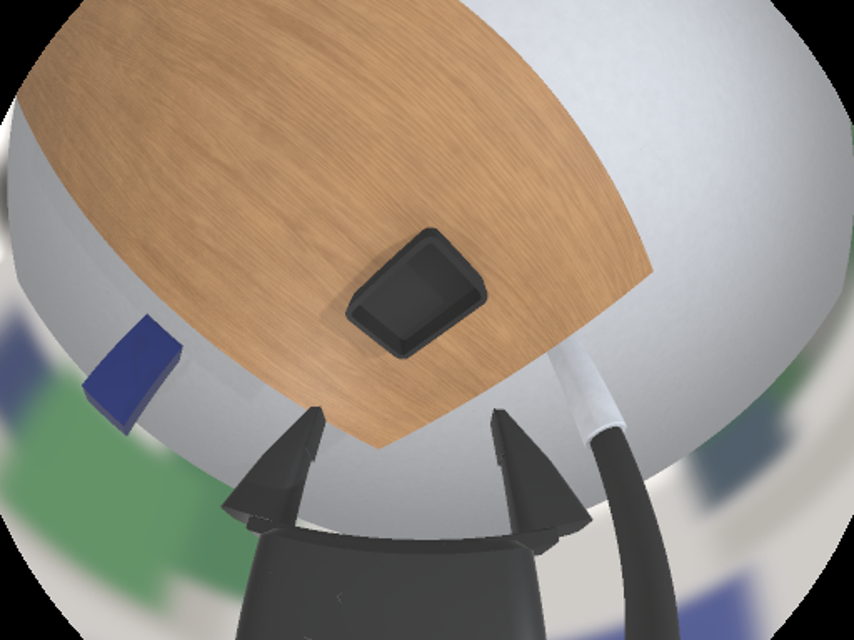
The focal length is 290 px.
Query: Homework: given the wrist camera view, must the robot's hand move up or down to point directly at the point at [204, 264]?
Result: up
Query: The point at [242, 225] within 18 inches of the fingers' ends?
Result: yes
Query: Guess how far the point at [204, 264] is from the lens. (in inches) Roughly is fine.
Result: 11 inches
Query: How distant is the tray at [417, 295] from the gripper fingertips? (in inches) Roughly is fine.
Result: 7 inches
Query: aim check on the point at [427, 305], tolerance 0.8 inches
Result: no
